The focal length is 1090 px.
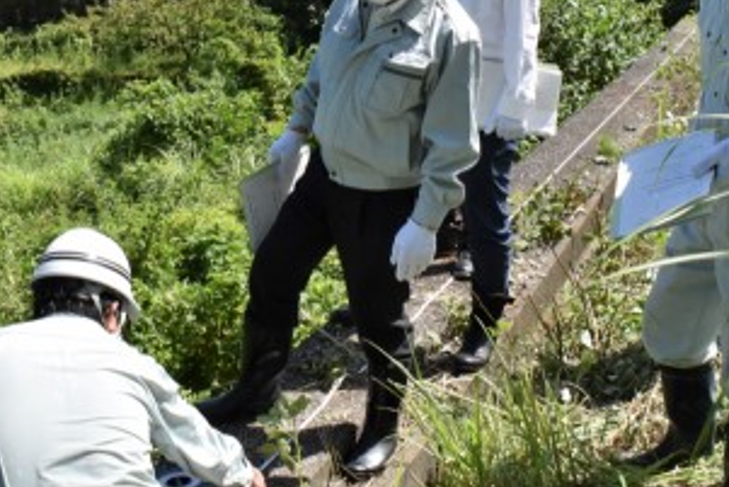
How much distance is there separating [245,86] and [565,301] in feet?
37.7

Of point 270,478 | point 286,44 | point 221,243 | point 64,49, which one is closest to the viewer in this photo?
point 270,478

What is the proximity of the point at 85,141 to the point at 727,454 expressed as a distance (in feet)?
51.1

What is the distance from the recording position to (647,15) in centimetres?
968

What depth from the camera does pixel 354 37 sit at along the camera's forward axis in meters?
3.04

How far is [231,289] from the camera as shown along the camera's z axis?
5.05 metres

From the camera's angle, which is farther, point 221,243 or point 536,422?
point 221,243

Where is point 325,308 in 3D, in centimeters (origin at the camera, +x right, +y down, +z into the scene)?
(-17, 28, 468)

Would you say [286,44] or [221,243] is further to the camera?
[286,44]

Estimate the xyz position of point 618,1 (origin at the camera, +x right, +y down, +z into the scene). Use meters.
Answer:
(2.18, -2.08, 9.32)

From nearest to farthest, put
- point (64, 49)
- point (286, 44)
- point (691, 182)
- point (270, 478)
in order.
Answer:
point (691, 182)
point (270, 478)
point (286, 44)
point (64, 49)

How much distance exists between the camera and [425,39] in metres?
2.92

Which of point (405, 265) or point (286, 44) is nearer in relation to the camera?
point (405, 265)

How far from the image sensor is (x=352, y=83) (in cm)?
299

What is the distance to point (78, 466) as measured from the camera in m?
2.32

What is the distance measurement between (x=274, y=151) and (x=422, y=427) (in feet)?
3.14

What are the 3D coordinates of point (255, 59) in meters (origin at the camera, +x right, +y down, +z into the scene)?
(-1.56, -2.64, 15.46)

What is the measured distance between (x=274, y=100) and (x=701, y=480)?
1128cm

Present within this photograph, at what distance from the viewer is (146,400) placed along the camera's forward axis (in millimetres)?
2504

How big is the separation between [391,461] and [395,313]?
0.43 m

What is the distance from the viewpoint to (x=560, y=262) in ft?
13.0

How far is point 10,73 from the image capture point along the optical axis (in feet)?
82.6

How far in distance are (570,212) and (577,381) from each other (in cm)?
140
